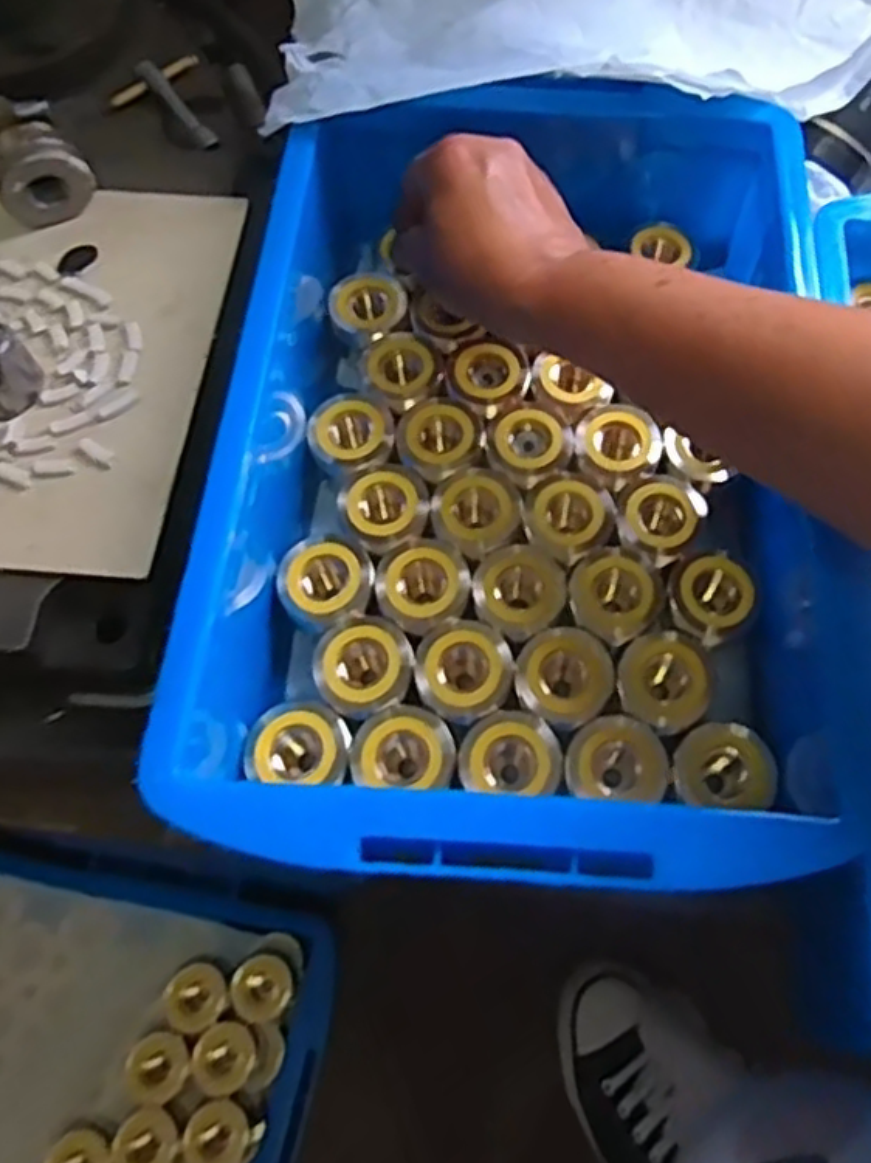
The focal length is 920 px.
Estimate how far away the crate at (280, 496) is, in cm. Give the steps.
Endpoints: (505, 83), (505, 885)
True size ≈ 35.3 cm
Size in pixels = 885 - 83 = 802 px
Distance from the camera = focal length · true size / size in pixels = 920 · 35.3 / 802 = 40.5 cm
